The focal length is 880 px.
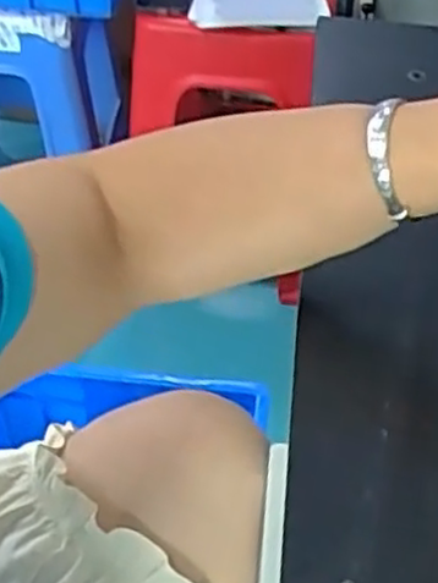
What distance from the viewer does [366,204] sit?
388mm

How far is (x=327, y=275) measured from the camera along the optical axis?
0.455 m

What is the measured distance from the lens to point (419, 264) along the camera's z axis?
1.482 ft

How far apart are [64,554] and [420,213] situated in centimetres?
25.7

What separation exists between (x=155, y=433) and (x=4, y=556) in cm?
10.6

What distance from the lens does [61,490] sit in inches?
18.73

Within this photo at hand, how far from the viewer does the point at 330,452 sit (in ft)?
1.243

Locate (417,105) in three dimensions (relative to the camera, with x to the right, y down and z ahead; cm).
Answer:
(8.8, -8.2, 39.5)

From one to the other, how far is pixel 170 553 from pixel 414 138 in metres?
0.251

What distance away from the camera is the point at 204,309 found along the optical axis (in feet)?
4.985

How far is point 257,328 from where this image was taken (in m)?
1.487

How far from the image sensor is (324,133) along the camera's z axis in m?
0.399

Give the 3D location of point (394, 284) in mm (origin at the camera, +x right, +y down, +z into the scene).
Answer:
(90, -3, 452)

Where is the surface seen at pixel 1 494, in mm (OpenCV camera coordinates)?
(-125, 118, 505)

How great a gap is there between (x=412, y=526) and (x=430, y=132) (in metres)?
0.168

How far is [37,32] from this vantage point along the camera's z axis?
1250 mm

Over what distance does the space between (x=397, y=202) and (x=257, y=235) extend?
0.064 metres
